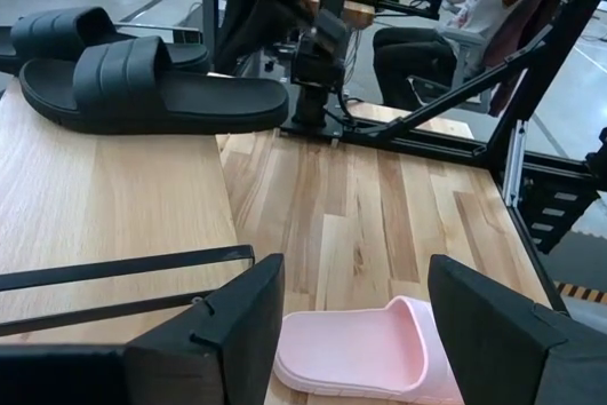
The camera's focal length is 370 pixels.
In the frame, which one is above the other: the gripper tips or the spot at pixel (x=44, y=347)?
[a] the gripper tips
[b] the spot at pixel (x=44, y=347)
a

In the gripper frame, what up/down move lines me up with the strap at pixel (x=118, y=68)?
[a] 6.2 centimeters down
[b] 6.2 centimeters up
b

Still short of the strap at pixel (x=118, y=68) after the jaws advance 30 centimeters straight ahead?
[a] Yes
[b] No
b

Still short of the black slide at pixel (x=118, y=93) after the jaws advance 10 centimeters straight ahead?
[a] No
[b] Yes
b

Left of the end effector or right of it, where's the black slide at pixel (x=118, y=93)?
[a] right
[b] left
b

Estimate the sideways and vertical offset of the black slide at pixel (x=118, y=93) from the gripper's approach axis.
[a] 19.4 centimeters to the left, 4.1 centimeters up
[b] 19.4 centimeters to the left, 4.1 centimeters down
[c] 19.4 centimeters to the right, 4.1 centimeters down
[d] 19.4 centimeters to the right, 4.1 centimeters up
a

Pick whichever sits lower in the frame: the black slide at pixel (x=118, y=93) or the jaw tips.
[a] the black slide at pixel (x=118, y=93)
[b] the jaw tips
b

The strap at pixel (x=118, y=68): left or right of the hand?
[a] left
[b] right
a

